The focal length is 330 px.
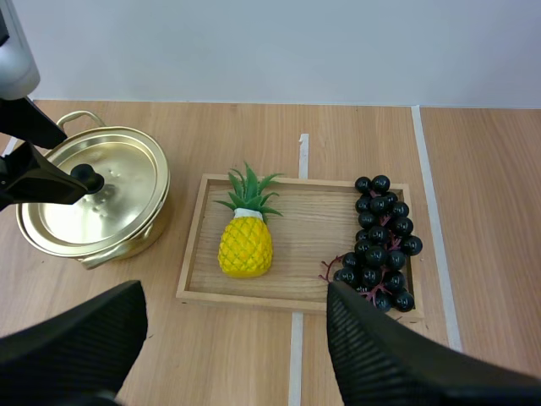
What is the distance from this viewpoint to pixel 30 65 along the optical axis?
18.4 cm

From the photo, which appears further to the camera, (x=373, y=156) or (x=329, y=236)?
(x=373, y=156)

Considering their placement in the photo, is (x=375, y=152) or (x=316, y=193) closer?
(x=316, y=193)

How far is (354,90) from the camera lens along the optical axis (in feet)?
1.553

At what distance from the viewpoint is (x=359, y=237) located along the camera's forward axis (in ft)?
1.192

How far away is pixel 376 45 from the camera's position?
405 millimetres

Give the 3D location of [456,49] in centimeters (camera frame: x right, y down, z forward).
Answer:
(22.7, -19.4, 40.2)

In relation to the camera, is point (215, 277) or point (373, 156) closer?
point (215, 277)

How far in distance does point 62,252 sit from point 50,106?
326mm

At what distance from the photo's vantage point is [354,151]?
1.505 ft

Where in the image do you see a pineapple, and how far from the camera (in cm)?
[246, 244], 33.2 cm

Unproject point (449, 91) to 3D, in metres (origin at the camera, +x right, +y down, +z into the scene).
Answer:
(0.251, -0.163, 0.462)

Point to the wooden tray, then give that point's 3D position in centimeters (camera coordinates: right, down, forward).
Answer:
(296, 245), at (2.8, 4.7, 39.1)

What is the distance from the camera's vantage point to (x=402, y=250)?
34.2cm

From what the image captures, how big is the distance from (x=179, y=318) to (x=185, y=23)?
1.152 feet

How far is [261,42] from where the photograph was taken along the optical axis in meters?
0.414

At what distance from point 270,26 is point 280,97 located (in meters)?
0.118

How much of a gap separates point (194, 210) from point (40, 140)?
0.596 ft

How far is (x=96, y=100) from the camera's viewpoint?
53.1 cm
